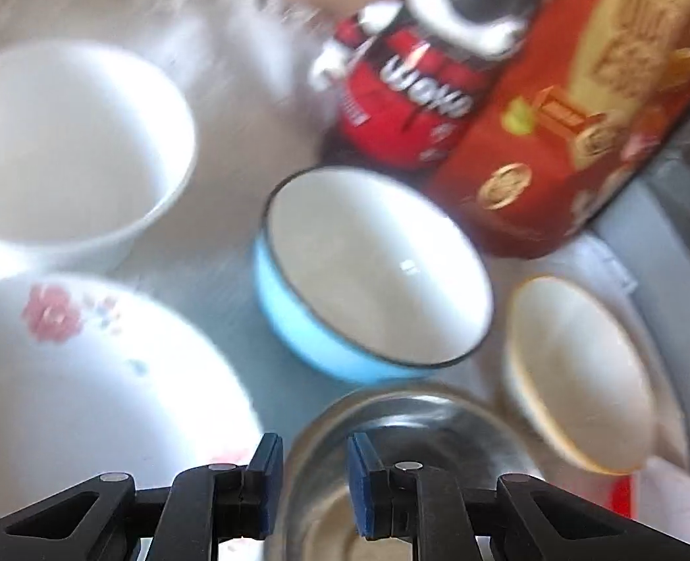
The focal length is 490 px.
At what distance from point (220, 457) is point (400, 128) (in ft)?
0.84

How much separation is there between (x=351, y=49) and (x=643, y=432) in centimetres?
35.8

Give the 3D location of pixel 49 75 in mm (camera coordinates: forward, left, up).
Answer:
(234, 172, 126)

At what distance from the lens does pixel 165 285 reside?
0.28 metres

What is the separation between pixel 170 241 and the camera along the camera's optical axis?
11.88 inches

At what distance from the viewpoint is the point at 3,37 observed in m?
0.26

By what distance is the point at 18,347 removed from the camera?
7.97 inches

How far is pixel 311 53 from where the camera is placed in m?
0.39

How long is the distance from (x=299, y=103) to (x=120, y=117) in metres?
0.18

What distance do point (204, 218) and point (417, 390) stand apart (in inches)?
7.42

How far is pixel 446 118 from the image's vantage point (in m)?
0.34

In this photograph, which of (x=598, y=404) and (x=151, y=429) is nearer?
(x=151, y=429)

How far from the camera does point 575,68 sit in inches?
11.72

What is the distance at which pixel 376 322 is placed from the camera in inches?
13.11

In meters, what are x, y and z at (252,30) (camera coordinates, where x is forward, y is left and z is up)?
(0.363, 0.073, 0.208)

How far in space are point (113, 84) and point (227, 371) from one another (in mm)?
186

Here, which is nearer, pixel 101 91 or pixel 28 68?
pixel 28 68

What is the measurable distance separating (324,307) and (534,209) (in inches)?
8.30

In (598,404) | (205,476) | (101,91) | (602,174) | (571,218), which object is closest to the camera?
(205,476)

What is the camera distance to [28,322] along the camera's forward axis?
20.5cm

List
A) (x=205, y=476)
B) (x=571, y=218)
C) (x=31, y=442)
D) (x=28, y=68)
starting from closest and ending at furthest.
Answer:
(x=205, y=476) → (x=31, y=442) → (x=28, y=68) → (x=571, y=218)

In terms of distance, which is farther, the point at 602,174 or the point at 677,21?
the point at 602,174

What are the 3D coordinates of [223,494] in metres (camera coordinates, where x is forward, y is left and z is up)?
(0.089, 0.024, -0.042)
